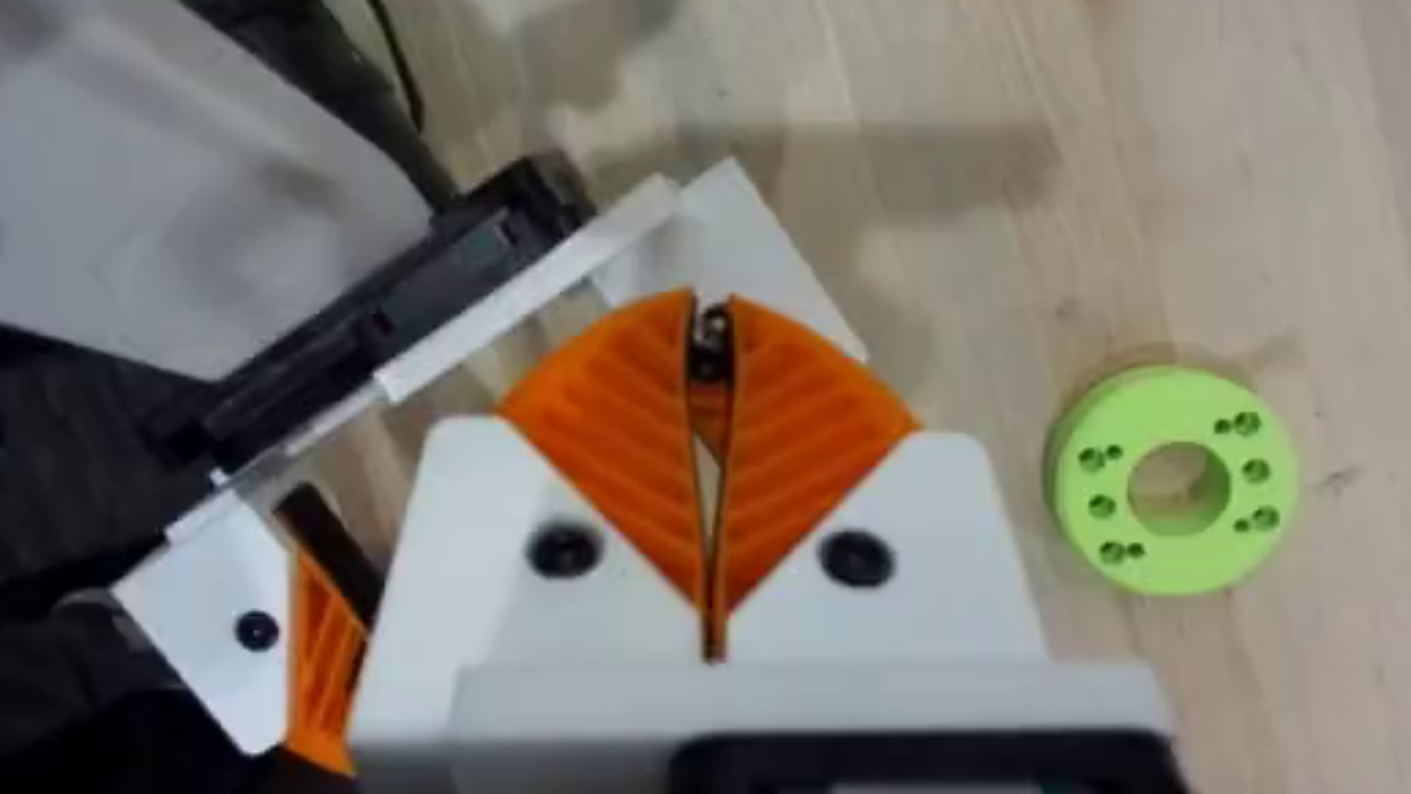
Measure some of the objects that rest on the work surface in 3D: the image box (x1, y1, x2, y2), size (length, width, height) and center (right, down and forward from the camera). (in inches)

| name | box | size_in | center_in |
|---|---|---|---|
| lime green ring | [1045, 366, 1299, 595] | [3.6, 3.4, 0.9] | [7.0, 1.2, 15.6] |

